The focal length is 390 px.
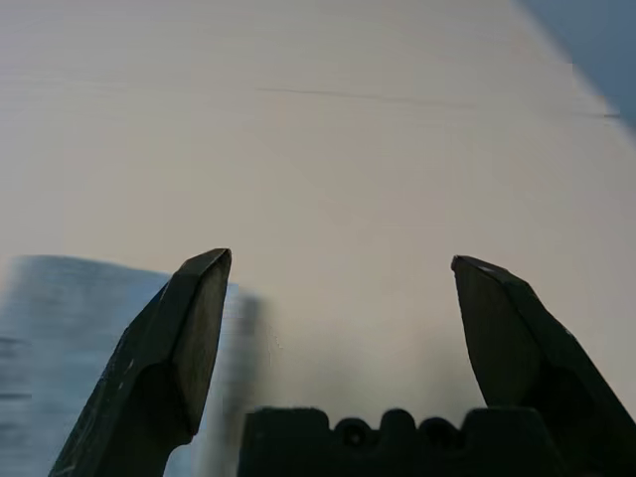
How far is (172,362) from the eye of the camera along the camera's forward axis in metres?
0.070

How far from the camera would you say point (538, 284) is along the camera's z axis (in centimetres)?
21.7

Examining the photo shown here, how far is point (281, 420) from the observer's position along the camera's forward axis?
0.195ft

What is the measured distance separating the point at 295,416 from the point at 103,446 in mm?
28

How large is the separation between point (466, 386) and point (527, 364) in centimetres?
10.2

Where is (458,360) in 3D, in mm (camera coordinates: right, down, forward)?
(68, 57, 182)

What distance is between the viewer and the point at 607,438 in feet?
0.216

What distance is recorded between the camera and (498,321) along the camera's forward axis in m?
0.096

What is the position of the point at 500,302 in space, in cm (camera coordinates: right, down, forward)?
(4.6, 1.6, 9.6)

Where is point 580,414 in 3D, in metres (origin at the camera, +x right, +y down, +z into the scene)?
(0.050, 0.033, 0.072)

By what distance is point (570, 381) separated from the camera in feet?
0.245

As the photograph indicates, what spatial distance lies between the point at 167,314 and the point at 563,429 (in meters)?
0.082

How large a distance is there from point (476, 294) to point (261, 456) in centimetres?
7.7

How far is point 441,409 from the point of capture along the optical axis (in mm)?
167

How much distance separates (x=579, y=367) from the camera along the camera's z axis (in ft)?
0.246

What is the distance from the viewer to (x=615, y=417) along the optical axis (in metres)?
0.066
